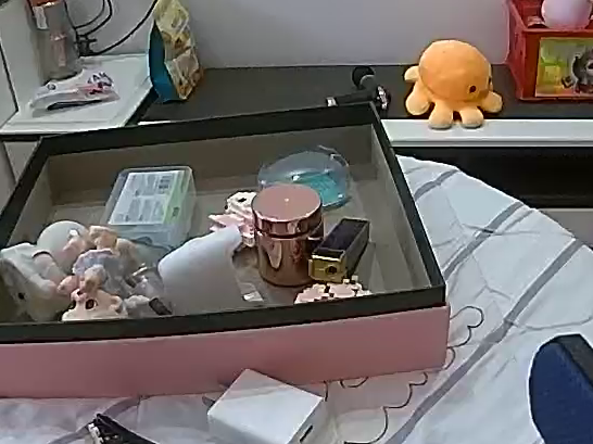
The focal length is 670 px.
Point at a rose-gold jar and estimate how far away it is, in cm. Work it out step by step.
Position in the image: (287, 239)
Opposite edges: (287, 184), (287, 288)
Span in pixels = 288 − 184 = 104 px
True span ≈ 6.8 cm
Distance from the camera = focal length × true span ÷ span in pixels = 670 × 6.8 ÷ 104 = 43.8 cm
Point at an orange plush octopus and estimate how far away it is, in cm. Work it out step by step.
Position in the image: (452, 81)
Opposite edges: (450, 39), (455, 128)
Span in pixels = √((455 − 450)² + (128 − 39)²) = 89 px
True span ≈ 17.3 cm
Distance from the camera = focal length × true span ÷ span in pixels = 670 × 17.3 ÷ 89 = 130.2 cm
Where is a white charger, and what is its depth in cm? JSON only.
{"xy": [267, 418], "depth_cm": 32.2}
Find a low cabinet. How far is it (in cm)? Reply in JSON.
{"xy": [553, 130], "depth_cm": 118.5}
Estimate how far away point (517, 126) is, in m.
1.218
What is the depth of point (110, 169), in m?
0.556
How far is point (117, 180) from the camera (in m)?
0.516
